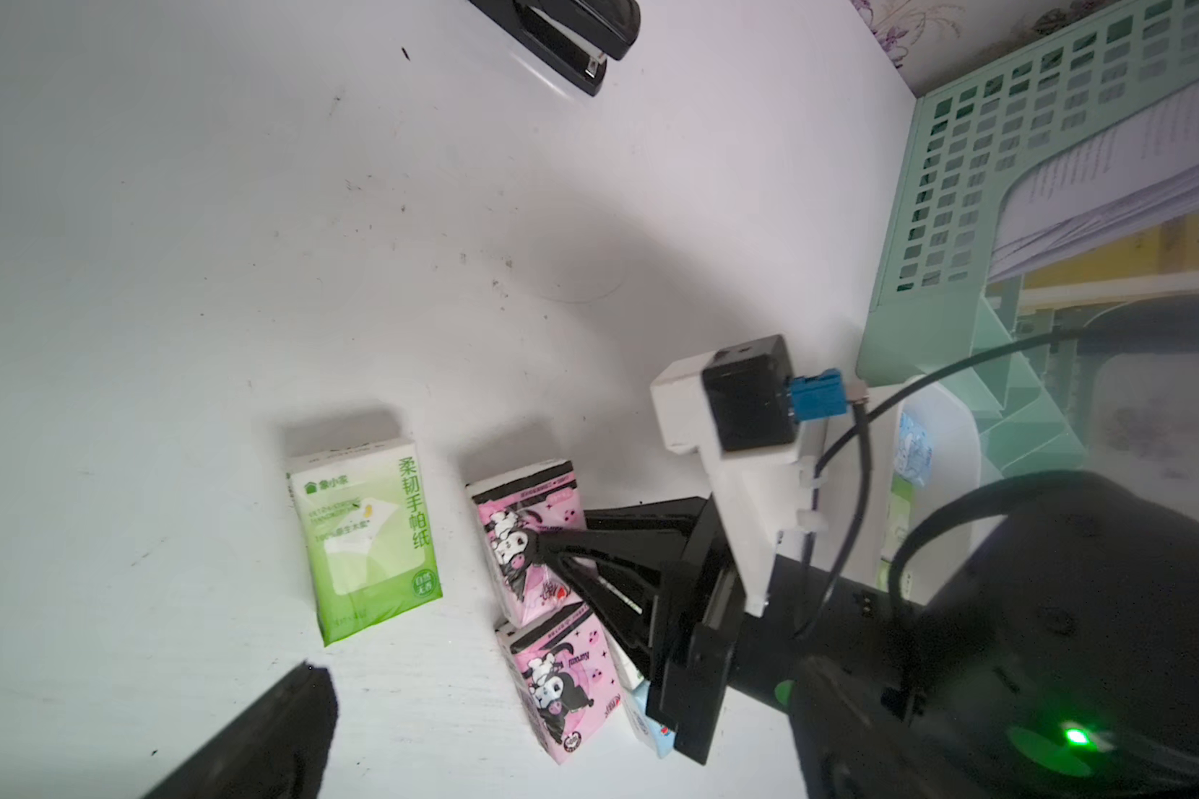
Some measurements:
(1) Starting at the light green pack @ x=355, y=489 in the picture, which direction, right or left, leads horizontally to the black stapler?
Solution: right
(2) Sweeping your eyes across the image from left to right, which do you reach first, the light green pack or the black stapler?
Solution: the light green pack
